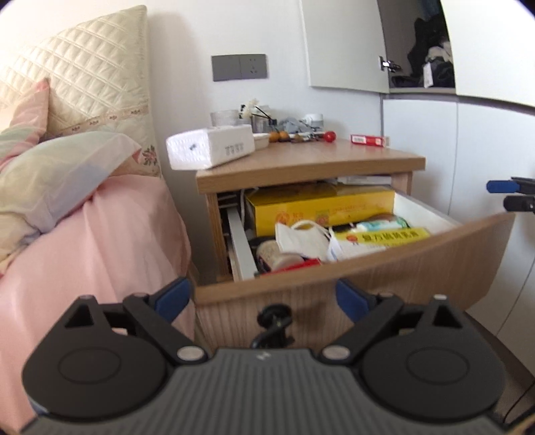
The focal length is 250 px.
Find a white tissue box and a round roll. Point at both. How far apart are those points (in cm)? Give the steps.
White tissue box: at (211, 147), depth ≈ 34.6 cm
Round roll: at (274, 254), depth ≈ 31.9 cm
Offset in the image plane ≈ 17.7 cm
Depth offset = 34.6 − 31.9 = 2.7 cm
Distance = √(offset in the image plane² + depth offset²) = √(17.7² + 2.7²) = 17.9 cm
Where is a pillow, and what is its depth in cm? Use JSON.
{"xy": [64, 177], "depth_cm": 25.7}
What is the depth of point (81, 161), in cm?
29.0
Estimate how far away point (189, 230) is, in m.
0.81
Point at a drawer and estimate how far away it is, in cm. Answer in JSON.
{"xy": [368, 264], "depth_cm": 16.4}
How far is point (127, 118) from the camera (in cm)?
51.2
